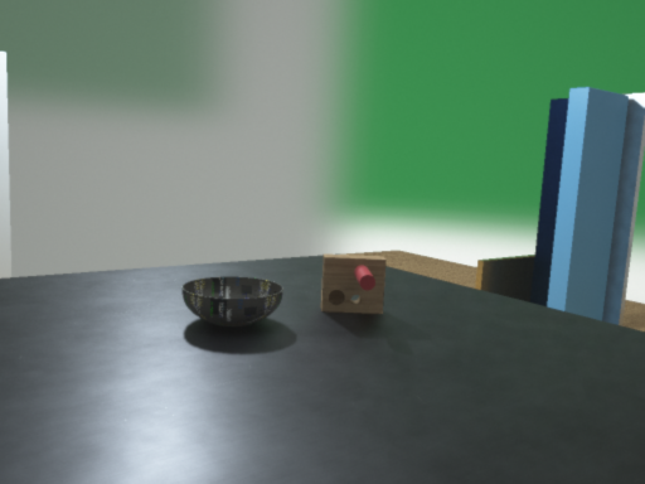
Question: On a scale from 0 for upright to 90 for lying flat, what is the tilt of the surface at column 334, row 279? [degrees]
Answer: About 0 degrees

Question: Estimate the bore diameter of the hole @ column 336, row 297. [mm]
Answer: About 22 mm

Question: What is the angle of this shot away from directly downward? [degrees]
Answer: About 82 degrees

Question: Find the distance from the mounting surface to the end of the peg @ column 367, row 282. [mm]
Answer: About 64 mm

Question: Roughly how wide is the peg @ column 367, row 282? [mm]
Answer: About 20 mm

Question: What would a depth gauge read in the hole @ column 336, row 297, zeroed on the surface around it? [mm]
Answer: About 21 mm

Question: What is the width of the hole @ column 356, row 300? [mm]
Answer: About 14 mm

